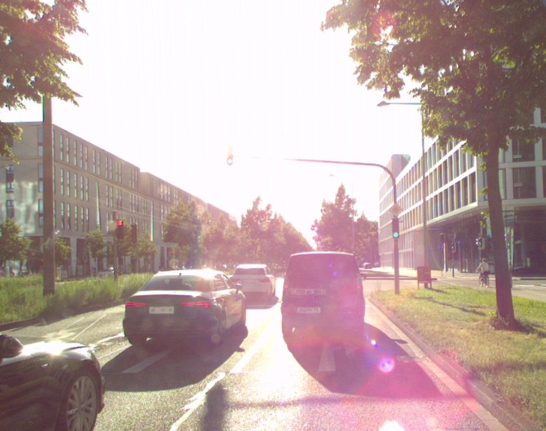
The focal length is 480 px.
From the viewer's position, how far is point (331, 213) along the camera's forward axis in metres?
65.1

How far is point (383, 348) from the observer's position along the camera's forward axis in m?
8.33

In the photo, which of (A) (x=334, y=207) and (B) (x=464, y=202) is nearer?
(B) (x=464, y=202)

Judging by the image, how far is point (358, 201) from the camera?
6408 centimetres

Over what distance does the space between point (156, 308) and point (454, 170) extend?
164 ft

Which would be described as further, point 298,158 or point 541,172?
point 541,172

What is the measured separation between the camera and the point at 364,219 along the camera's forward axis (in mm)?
65229

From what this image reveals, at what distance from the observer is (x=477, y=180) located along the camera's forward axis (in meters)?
44.2

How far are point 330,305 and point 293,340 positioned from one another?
101cm

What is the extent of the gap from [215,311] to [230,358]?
124cm

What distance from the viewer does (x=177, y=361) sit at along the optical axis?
7.64 metres

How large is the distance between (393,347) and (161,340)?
4413mm

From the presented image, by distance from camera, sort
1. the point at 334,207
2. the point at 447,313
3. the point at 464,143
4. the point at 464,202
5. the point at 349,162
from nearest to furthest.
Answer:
the point at 464,143, the point at 447,313, the point at 349,162, the point at 464,202, the point at 334,207

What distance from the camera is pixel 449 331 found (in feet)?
28.7

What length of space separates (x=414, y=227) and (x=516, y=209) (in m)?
30.5

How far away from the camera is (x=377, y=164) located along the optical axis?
65.7 feet

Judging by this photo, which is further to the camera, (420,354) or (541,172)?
(541,172)

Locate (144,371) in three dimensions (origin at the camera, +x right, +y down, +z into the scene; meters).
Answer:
(-1.81, 2.24, 7.05)

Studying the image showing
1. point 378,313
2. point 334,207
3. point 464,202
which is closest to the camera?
point 378,313

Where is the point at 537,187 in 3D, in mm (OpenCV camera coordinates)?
(24542, -2536, 42480)

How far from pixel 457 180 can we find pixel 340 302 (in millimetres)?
46044

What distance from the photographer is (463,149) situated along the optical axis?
408 inches

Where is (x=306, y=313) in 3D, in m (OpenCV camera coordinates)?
(0.72, 1.92, 9.46)
